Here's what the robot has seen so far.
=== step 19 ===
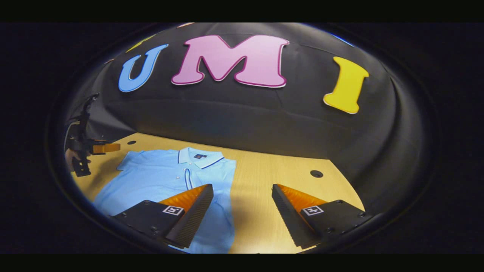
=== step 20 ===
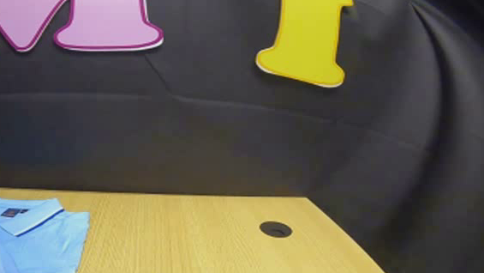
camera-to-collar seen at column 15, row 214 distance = 282 millimetres.
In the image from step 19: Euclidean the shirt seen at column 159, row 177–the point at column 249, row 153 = 390 millimetres.
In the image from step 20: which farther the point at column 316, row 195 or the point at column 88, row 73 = The point at column 316, row 195.
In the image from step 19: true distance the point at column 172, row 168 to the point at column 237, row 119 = 305 millimetres.
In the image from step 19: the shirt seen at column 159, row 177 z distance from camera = 274 millimetres.
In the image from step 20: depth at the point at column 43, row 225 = 281 millimetres.
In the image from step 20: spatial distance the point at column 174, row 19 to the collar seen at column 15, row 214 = 448 millimetres.
